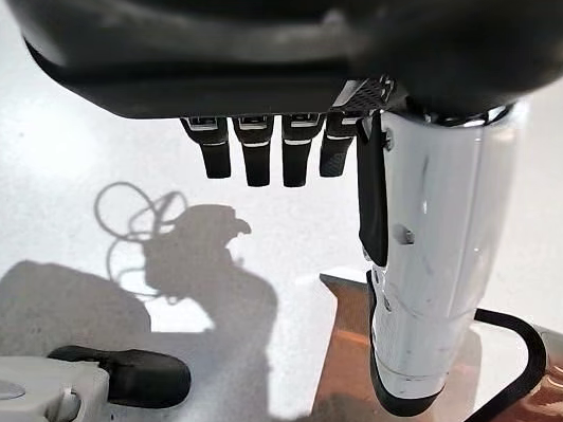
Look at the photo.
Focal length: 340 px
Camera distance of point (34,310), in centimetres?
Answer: 41.0 cm
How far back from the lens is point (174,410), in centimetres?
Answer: 42.6 cm
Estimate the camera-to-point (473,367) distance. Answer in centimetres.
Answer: 58.3 cm
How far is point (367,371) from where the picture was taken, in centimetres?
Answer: 52.0 cm
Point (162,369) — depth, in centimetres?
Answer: 40.7 cm
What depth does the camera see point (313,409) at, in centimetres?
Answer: 48.0 cm
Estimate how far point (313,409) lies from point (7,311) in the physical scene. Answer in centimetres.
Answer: 41.2 cm
